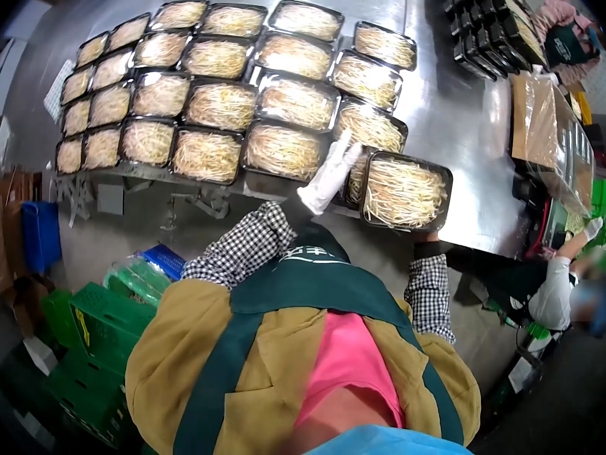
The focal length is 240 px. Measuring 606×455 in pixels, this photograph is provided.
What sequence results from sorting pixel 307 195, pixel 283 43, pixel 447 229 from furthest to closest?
pixel 447 229
pixel 283 43
pixel 307 195

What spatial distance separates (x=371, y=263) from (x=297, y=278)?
4.084 ft

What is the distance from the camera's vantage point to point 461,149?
0.571 metres

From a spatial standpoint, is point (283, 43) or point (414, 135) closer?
point (283, 43)

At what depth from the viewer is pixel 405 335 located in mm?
244

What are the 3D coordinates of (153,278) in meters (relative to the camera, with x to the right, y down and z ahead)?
(-0.762, 0.258, 0.995)

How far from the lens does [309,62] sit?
452mm

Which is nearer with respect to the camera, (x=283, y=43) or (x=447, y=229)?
(x=283, y=43)

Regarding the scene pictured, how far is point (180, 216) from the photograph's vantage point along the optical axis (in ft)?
4.479

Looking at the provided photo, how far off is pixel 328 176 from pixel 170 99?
45.0cm

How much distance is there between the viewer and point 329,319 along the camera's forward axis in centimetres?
25.4

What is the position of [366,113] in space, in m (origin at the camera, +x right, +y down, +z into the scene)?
(0.148, -0.269, 0.491)

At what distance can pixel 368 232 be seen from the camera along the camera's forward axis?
1.402 meters

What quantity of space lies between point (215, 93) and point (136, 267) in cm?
99.3

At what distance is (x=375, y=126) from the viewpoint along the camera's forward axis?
497 mm

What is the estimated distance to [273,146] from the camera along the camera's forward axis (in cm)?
49.6

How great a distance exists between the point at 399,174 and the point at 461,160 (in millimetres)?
418

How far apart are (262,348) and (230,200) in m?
1.291

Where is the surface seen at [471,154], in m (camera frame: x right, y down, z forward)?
(0.537, -0.235, 0.578)

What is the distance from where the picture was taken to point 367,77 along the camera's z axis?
0.469 meters

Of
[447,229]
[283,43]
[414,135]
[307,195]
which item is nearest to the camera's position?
[307,195]

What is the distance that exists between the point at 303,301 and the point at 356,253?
118.9 cm
